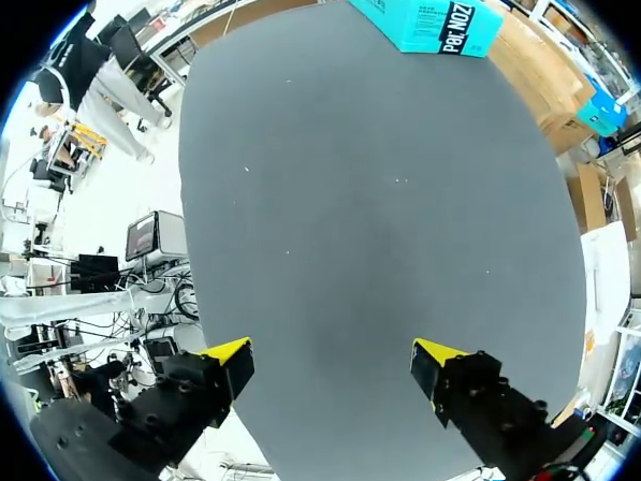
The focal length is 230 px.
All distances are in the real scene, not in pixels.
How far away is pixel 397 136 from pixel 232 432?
5.578 ft

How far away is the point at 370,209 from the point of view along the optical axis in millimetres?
275

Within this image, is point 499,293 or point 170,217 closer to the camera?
point 499,293

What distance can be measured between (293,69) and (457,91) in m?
0.296

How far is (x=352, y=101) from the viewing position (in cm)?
29.9

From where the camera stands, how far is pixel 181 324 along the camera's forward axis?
0.851m

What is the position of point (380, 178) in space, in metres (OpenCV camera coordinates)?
(0.077, -0.081, 0.278)

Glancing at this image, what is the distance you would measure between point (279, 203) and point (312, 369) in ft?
0.735

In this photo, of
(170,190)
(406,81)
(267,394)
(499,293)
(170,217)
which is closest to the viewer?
(499,293)

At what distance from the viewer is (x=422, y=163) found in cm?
27.2

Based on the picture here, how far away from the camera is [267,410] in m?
0.260

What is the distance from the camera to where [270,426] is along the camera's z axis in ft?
0.839

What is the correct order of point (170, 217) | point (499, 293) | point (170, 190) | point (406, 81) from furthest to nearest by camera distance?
point (170, 190)
point (170, 217)
point (406, 81)
point (499, 293)

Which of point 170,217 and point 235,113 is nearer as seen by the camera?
point 235,113

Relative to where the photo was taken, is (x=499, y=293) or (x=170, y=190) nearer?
(x=499, y=293)

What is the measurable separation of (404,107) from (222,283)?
1.225 feet

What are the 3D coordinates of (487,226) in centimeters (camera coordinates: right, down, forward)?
(23.0, -2.4, 24.9)

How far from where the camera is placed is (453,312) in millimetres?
243

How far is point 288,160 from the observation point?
11.80 inches

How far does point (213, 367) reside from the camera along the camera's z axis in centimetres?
6.5

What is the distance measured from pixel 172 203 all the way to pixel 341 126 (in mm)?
1353

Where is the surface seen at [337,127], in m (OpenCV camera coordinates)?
(0.023, -0.164, 0.296)

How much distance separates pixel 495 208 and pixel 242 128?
1.333 feet
